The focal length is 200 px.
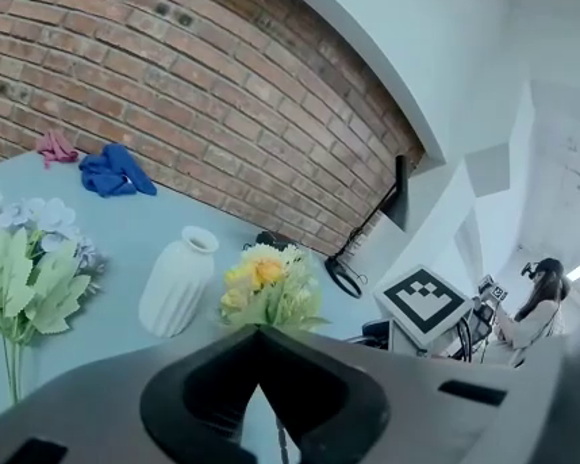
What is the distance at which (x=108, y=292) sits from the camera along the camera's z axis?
7.04 inches

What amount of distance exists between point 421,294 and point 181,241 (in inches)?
8.49

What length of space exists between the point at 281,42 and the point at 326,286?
73.7 cm

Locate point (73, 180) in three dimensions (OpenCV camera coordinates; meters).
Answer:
(-0.428, -0.103, 0.265)

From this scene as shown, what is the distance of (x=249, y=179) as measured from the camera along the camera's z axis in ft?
2.048

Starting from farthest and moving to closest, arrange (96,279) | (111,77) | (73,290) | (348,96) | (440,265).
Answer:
1. (440,265)
2. (348,96)
3. (111,77)
4. (96,279)
5. (73,290)

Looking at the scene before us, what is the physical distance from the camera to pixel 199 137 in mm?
497

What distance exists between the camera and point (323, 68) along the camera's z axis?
21.21 inches

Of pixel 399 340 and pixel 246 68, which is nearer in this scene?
pixel 399 340

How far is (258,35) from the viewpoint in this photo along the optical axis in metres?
0.421

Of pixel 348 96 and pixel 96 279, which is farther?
pixel 348 96

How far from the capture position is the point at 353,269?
1010mm

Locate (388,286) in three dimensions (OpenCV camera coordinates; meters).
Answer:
(0.090, 0.049, 0.178)

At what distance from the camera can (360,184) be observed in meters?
0.831

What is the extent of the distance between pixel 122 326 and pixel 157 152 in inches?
18.99

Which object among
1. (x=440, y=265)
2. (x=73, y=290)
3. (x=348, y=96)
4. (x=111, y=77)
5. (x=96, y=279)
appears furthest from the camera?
(x=440, y=265)

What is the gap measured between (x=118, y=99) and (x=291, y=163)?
1.791 ft

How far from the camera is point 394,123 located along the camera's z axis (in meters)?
0.751

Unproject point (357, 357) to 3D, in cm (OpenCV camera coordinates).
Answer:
(2.8, 4.9, 7.3)

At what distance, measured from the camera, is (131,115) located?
387mm

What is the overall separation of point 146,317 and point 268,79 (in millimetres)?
627

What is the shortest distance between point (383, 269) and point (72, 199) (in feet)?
3.495

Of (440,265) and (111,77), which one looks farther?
(440,265)
